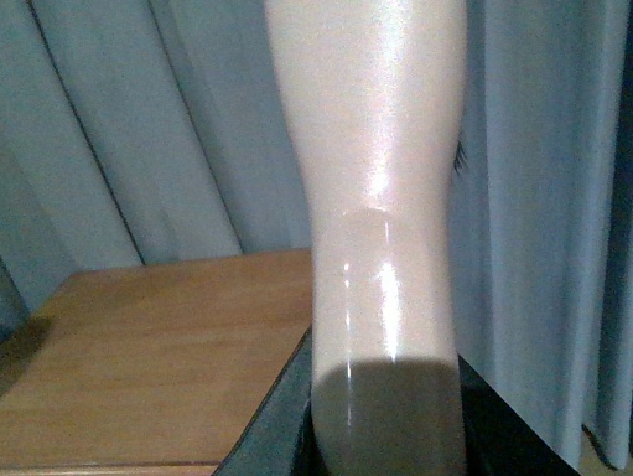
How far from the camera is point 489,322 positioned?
2.604ft

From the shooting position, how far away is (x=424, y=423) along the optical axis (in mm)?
68

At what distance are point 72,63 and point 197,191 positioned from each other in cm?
23.6

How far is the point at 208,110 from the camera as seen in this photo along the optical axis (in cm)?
69.2

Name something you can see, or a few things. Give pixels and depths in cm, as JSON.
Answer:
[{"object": "pale handle", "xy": [364, 117], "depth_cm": 7.8}]

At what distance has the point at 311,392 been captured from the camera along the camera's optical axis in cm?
7.6

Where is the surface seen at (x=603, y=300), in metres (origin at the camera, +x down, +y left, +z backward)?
(0.104, -0.480, -0.807)

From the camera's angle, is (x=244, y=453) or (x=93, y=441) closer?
(x=244, y=453)

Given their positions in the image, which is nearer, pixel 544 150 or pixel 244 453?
pixel 244 453

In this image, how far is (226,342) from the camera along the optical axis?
63.2cm

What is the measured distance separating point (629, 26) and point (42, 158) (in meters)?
0.82

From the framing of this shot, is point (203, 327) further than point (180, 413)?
Yes

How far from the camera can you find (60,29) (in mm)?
642

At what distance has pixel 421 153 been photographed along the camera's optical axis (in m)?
0.08

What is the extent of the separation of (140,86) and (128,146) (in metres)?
0.10

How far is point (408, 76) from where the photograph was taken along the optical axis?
7.8 cm

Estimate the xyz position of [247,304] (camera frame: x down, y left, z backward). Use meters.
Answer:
(0.092, 0.096, -0.692)
